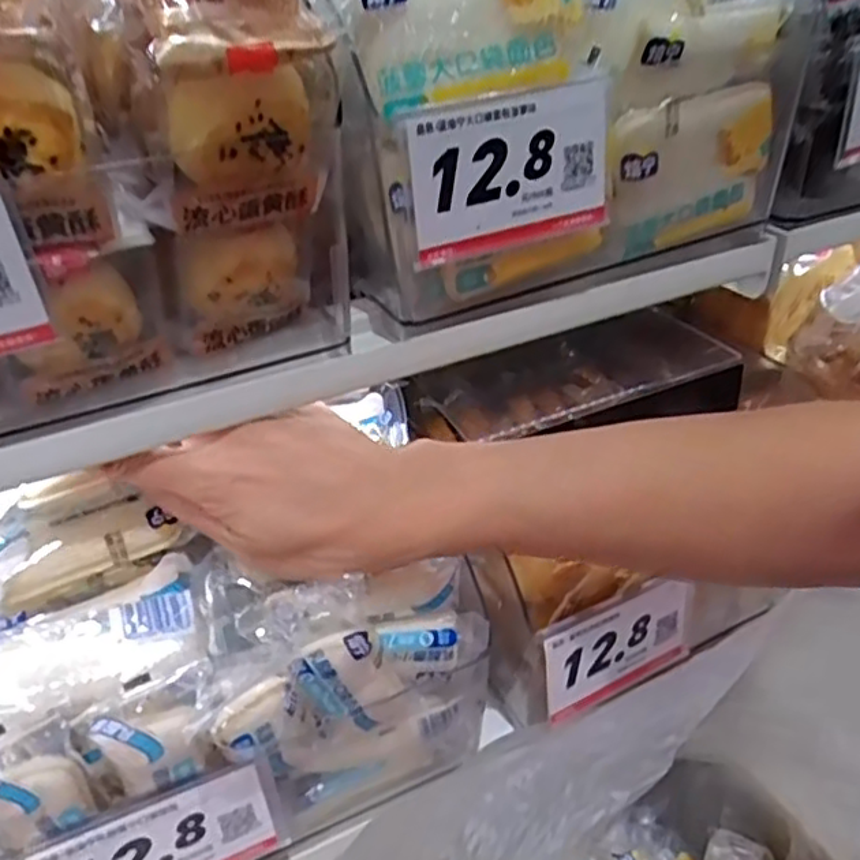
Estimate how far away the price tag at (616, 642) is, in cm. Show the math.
Edge pixels: (545, 677), (688, 604)
True span ≈ 8.9 cm
Span in the image = sqrt((688 - 545)^2 + (677 - 604)^2) = 161 px
Focal length ≈ 770 px
Depth = focal length * true span / span in the image = 770 * 8.9 / 161 = 42.6 cm
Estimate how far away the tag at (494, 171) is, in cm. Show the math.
Edge pixels: (410, 190), (606, 150)
True span ≈ 8.6 cm
Span in the image = sqrt((606 - 410)^2 + (190 - 150)^2) = 200 px
Depth = focal length * true span / span in the image = 770 * 8.6 / 200 = 33.1 cm
